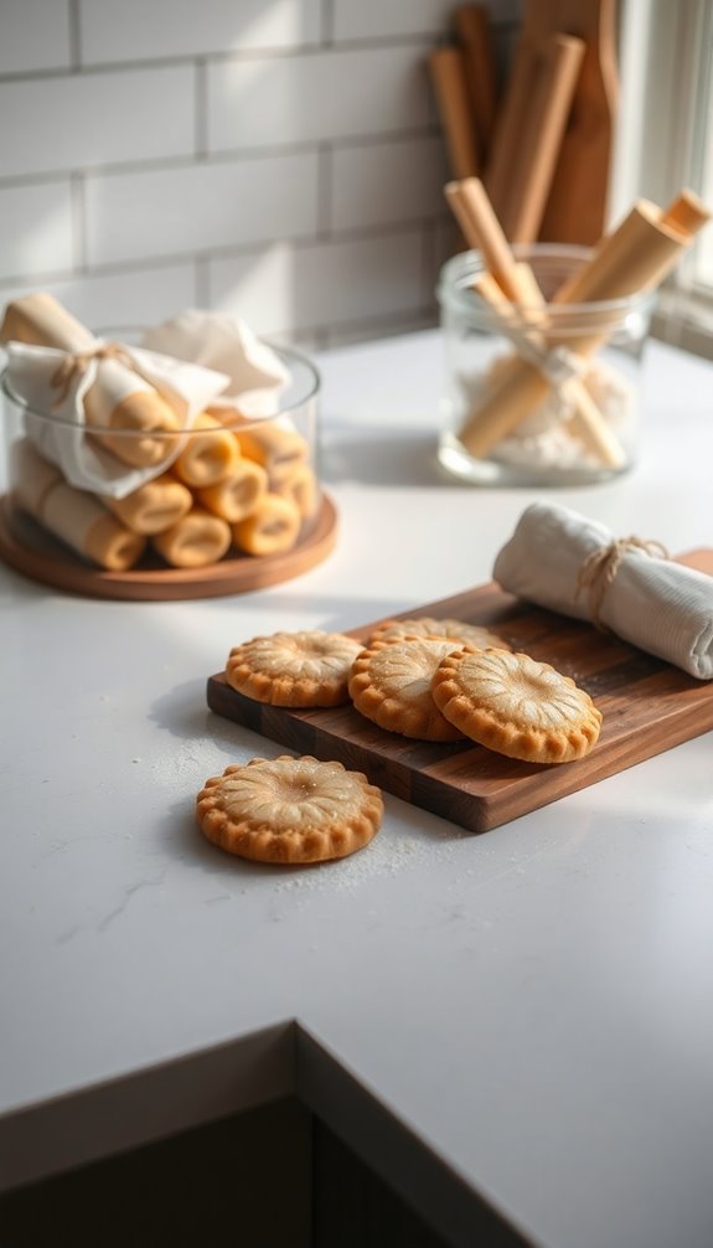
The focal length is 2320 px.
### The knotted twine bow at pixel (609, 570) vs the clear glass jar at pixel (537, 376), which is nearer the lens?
The knotted twine bow is nearer.

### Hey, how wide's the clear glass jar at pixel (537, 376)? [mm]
Approximately 107 mm.

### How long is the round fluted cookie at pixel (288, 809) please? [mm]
That's around 73 mm.

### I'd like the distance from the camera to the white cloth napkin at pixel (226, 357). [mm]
It's 1146 mm away.

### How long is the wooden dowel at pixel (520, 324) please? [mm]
Maybe 168 mm.

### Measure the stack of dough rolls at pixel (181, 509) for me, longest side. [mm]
Roughly 140 mm at its longest.

